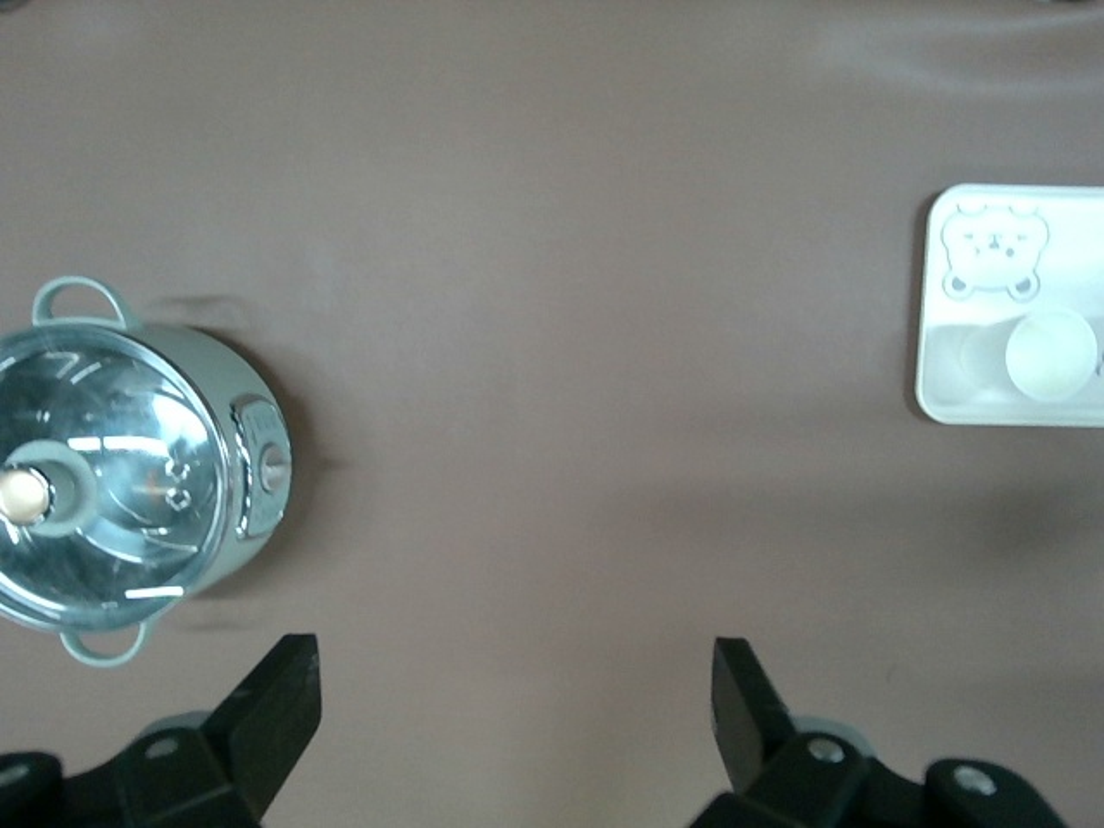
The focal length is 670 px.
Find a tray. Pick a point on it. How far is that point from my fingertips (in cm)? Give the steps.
Where the fingertips would meet: at (515, 674), depth ~ 16.4 cm
Tray: at (966, 388), depth ~ 64.0 cm
Forward = object depth - fingertip depth = 64.0 - 16.4 = 47.6 cm
Right of the fingertips ~ 40.5 cm
Down from the fingertips ~ -9.4 cm
Distance = sqrt(forward**2 + right**2 + down**2) = sqrt(47.6**2 + 40.5**2 + (-9.4)**2) = 63.2 cm
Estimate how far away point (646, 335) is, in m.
0.637
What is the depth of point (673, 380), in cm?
64.1
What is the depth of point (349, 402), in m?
0.641
